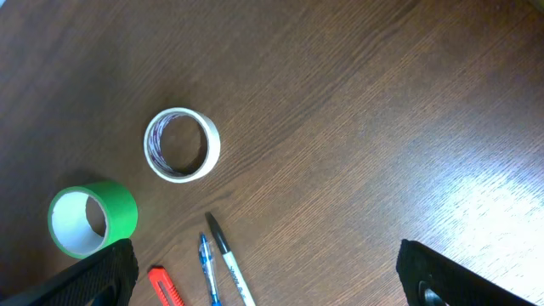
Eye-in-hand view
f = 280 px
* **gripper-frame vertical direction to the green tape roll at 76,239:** down
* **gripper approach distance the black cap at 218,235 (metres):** 0.199
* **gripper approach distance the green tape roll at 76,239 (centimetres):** 20.3
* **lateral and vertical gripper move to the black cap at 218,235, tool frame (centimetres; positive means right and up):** -6.6, -16.7
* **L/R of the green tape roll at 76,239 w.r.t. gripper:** left
